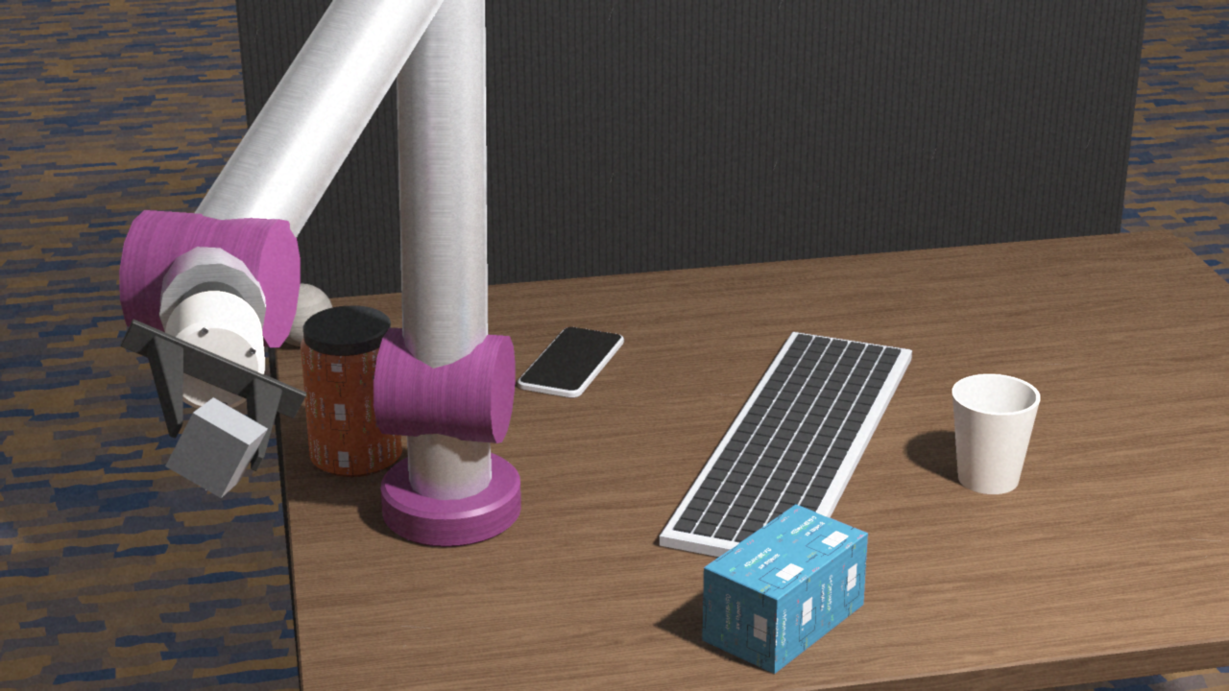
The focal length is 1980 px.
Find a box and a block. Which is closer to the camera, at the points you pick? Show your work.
Box: at (783, 587), depth ≈ 156.3 cm
Block: at (216, 447), depth ≈ 117.3 cm
Depths: 117.3 < 156.3
Closer to the camera: block
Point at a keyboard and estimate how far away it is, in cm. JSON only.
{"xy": [789, 441], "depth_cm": 189.3}
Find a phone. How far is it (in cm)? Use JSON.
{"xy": [570, 362], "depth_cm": 205.9}
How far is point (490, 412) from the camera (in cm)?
169.7
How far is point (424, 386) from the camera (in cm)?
170.2
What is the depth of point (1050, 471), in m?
1.867
